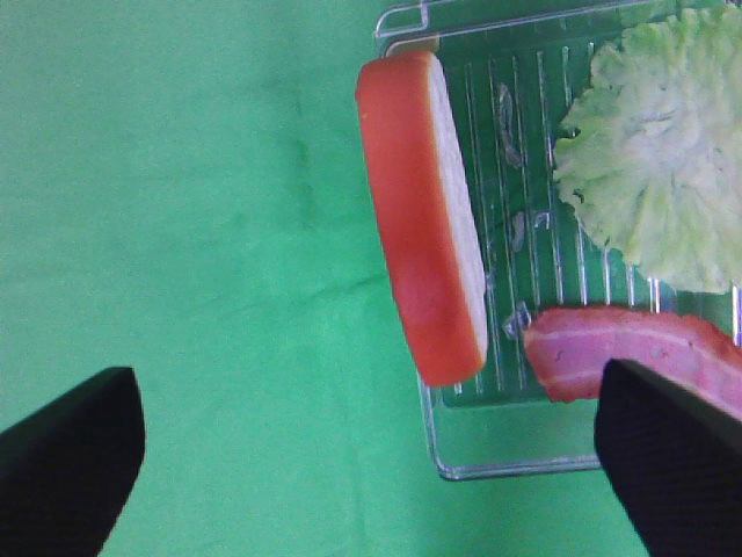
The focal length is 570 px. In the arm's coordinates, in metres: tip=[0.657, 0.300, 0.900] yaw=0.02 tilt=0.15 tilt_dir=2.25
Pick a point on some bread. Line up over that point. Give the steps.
Bread: pixel (410, 144)
Spot straight below the gripper: (393, 233)
Gap right in the picture ~ 0.007 m
Gap up in the picture ~ 0.052 m
Picture right, in the arm's axes = (cos(yaw), sin(yaw)) = (cos(0.02), sin(0.02)) = (1.000, 0.020)
Picture up, in the arm's axes = (-sin(yaw), cos(yaw)) = (-0.020, 1.000)
Move = gap right * picture right + gap up * picture up = 0.007 * (1.000, 0.020) + 0.052 * (-0.020, 1.000) = (0.006, 0.052) m
Goal = tip + move = (0.657, 0.300) + (0.006, 0.052) = (0.663, 0.352) m
Length of the move = sqrt(0.006**2 + 0.052**2) = 0.052 m
Lined up before the move (within 0.02 m)? 0.052 >= 0.02, so no
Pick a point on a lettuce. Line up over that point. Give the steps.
Lettuce: pixel (647, 171)
Spot straight below the gripper: (393, 233)
Gap right in the picture ~ 0.116 m
Gap up in the picture ~ 0.035 m
Picture right, in the arm's axes = (cos(yaw), sin(yaw)) = (cos(0.02), sin(0.02)) = (1.000, 0.020)
Picture up, in the arm's axes = (-sin(yaw), cos(yaw)) = (-0.020, 1.000)
Move = gap right * picture right + gap up * picture up = 0.116 * (1.000, 0.020) + 0.035 * (-0.020, 1.000) = (0.115, 0.037) m
Goal = tip + move = (0.657, 0.300) + (0.115, 0.037) = (0.772, 0.337) m
Length of the move = sqrt(0.115**2 + 0.037**2) = 0.121 m
Lined up before the move (within 0.02 m)? 0.121 >= 0.02, so no
